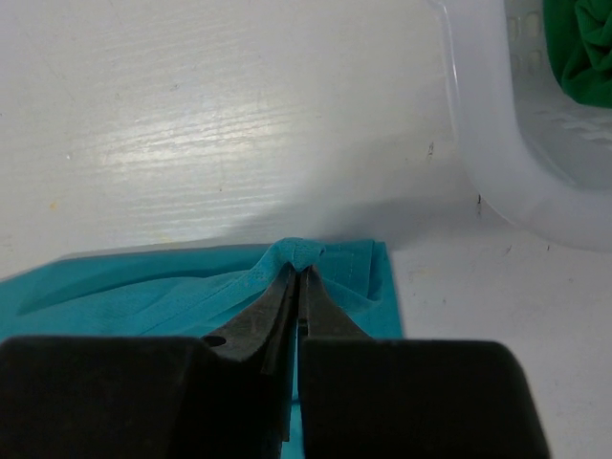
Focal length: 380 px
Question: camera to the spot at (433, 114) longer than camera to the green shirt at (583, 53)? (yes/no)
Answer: Yes.

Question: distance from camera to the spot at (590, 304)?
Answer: 19.7 centimetres from the camera.

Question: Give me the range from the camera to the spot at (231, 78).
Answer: It's about 18.8 centimetres away.

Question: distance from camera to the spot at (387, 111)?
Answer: Estimated at 18.4 centimetres.

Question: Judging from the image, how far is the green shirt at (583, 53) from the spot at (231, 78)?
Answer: 15.2 centimetres

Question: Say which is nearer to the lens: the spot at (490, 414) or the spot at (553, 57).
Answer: The spot at (490, 414) is nearer the lens.

